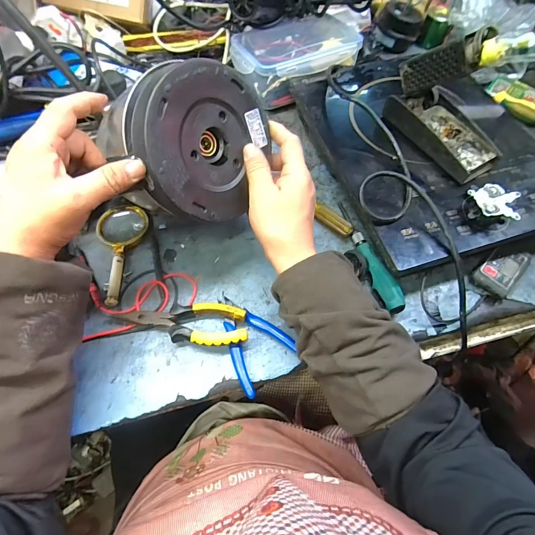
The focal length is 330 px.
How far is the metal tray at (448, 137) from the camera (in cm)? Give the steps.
Endpoints: (391, 95), (483, 173)
Actual size ~ 16.9 cm
Size in pixels = sqrt((483 - 391)**2 + (173 - 95)**2) = 121 px
Distance = focal length * actual size / size in pixels = 330 * 16.9 / 121 = 46.1 cm
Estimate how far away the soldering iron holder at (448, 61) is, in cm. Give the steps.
Endpoints: (400, 74), (496, 34)
Actual size ~ 13.0 cm
Size in pixels = sqrt((496 - 400)**2 + (74 - 34)**2) = 104 px
Distance = focal length * actual size / size in pixels = 330 * 13.0 / 104 = 41.2 cm
